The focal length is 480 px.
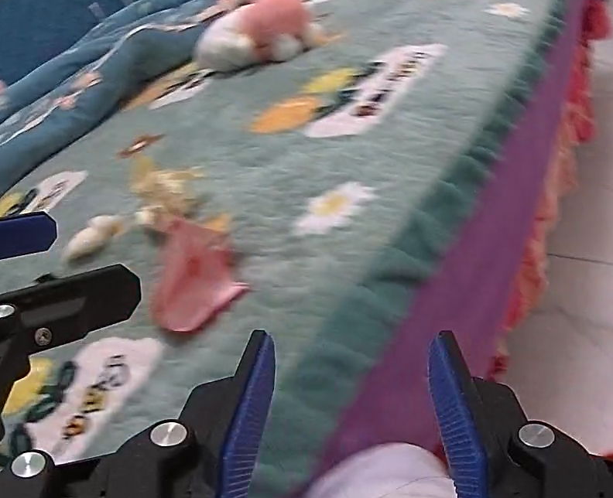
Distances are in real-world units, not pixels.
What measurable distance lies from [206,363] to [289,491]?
0.377 feet

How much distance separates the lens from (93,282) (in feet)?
0.435

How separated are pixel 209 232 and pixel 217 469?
0.333m

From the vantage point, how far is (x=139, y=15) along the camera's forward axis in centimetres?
156.8

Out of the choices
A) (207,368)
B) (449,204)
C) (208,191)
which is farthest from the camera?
(208,191)

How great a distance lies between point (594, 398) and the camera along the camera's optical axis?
692mm

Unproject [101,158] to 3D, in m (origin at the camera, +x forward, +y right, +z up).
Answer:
(0.821, -0.382, 0.164)

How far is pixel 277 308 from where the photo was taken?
1.137ft

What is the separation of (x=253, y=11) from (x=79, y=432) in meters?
0.760

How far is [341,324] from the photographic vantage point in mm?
319

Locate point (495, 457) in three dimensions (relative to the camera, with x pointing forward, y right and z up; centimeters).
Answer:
(7.2, 3.2, -3.6)

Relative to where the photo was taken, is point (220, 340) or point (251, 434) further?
point (220, 340)

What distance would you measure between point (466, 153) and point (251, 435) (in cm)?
40.9

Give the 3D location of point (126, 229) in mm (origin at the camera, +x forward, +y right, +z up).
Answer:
(560, -222, 22)

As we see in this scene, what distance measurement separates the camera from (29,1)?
71.58 inches

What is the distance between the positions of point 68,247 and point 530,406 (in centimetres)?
75.8

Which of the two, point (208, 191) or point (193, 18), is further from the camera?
point (193, 18)

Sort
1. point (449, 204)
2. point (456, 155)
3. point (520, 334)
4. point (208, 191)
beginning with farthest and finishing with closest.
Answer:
point (520, 334)
point (208, 191)
point (456, 155)
point (449, 204)

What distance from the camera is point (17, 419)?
0.369m

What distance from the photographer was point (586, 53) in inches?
41.44

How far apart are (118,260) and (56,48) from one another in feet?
6.714

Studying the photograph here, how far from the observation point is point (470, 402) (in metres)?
0.087

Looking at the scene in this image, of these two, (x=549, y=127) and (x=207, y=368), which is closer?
(x=207, y=368)
